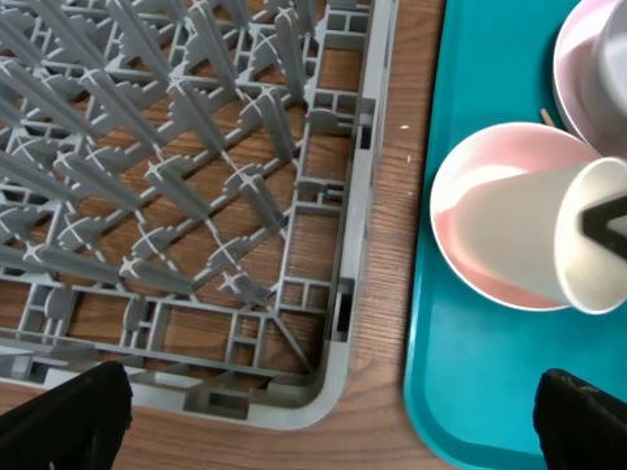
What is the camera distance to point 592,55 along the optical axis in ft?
0.96

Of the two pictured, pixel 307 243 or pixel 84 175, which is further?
pixel 307 243

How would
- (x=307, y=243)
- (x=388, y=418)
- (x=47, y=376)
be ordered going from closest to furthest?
(x=47, y=376) → (x=388, y=418) → (x=307, y=243)

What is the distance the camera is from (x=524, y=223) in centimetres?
21.5

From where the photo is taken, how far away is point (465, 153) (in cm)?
27.0

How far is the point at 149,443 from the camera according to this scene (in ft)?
0.92

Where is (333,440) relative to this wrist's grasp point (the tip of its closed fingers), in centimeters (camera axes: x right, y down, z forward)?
(1.0, 9.9, 17.8)

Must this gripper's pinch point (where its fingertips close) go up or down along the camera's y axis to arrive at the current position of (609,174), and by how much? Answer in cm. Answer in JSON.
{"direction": "up", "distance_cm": 6.5}

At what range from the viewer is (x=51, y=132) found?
1.074ft

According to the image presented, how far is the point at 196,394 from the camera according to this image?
0.647 ft

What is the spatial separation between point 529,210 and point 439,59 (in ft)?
0.54

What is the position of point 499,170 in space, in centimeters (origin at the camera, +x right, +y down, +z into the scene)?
(12.6, -4.4, 28.1)

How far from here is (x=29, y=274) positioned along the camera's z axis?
0.976ft

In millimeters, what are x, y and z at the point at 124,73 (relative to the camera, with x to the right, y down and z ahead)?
(-145, -124, 333)

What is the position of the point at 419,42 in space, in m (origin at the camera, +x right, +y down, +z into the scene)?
(0.087, -0.157, 0.340)

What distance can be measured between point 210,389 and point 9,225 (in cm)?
19.6

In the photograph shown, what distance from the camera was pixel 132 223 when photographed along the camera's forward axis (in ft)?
1.04

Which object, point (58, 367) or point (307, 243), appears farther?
point (307, 243)

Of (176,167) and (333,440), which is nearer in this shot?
(333,440)

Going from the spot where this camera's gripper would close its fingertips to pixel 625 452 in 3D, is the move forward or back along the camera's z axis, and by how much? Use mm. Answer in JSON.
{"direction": "back", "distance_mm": 30}

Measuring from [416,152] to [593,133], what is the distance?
0.421 ft

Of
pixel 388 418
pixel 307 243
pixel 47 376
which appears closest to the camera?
pixel 47 376

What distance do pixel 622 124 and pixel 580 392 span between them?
0.28 metres

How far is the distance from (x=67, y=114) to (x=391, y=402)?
0.30 m

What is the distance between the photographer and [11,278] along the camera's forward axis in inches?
11.70

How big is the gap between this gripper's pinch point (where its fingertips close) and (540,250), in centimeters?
15.8

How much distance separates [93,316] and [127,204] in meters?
0.08
